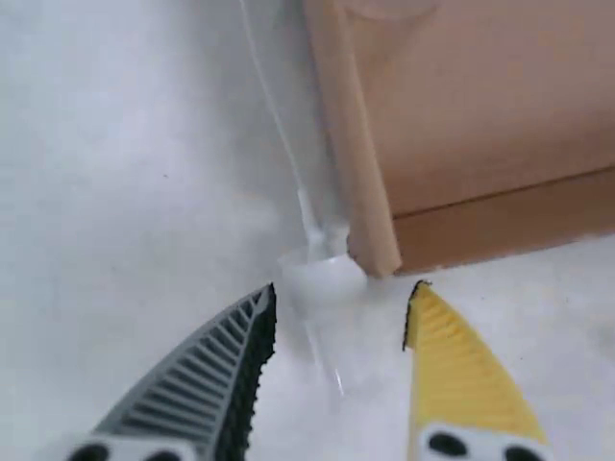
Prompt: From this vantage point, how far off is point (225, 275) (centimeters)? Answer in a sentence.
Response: I'd estimate 13.9 centimeters.

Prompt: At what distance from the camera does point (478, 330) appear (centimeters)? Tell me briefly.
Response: 14.0 centimeters, roughly.

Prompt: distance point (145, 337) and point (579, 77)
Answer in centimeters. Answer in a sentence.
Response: It's about 15.9 centimeters.

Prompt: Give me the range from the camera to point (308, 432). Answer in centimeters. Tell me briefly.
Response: Maybe 14.7 centimeters.

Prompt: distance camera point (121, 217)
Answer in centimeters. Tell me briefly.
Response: 13.7 centimeters.

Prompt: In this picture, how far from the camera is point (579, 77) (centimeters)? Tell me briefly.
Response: Around 13.2 centimeters.

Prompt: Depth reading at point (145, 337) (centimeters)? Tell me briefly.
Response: Estimated at 14.3 centimeters.

